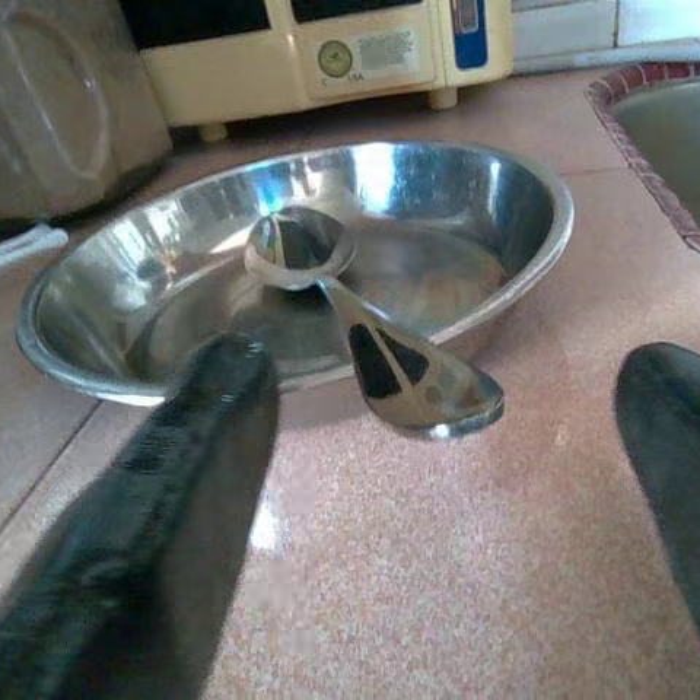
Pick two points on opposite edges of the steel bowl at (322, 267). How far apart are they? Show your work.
Physical size ≈ 15.1 cm
Edges: (18, 328), (572, 218)
Size in the image = √((572 - 18)² + (328 - 218)²) = 565 px
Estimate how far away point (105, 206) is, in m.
0.303
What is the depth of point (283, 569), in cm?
11.9
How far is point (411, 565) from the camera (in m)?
0.116
